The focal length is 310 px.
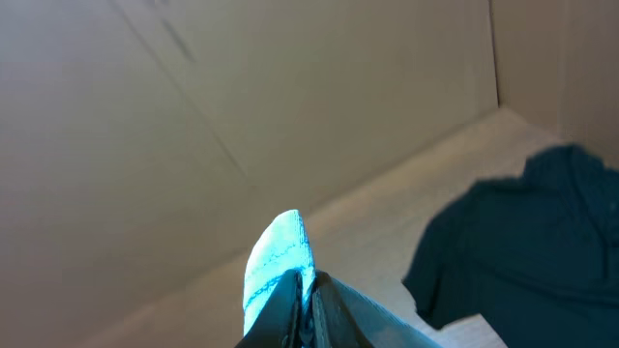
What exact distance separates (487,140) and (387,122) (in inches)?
9.96

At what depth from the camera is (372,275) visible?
670 millimetres

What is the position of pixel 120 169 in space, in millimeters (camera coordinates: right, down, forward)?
(-377, -6, 631)

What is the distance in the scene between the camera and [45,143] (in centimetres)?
55.8

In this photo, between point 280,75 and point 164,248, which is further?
point 164,248

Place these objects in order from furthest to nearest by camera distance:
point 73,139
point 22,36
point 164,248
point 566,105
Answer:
point 164,248 → point 566,105 → point 73,139 → point 22,36

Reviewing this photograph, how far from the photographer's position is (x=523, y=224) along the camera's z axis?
1.943 feet

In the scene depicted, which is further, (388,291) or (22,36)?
(388,291)

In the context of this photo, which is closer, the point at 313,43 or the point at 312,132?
the point at 313,43

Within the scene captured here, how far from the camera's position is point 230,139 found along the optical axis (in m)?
0.670

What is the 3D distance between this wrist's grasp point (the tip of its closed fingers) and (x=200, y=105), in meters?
0.578

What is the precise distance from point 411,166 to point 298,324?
0.790 metres

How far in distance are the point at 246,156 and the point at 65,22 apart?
0.380 metres

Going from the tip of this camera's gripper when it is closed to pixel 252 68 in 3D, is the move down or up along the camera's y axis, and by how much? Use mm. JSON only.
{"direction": "up", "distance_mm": 234}

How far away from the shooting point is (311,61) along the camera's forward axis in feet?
2.039

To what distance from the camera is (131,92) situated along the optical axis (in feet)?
1.821

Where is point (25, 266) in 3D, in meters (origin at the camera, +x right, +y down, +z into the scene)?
(-0.629, 0.210, 0.696)

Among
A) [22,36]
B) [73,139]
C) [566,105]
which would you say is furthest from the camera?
[566,105]

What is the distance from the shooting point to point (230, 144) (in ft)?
2.218

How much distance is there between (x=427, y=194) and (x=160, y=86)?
61.6cm

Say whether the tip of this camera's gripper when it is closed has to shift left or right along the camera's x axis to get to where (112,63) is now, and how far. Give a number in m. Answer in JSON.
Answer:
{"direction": "left", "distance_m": 0.324}

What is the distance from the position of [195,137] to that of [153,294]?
20.34 inches

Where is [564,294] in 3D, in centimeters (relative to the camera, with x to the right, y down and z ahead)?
(41.5, 19.6, 50.0)

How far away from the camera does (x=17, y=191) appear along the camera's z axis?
1.945 feet

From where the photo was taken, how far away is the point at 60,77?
1.668ft

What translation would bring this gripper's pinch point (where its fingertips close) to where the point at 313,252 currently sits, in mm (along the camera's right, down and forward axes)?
(18, 162, 676)
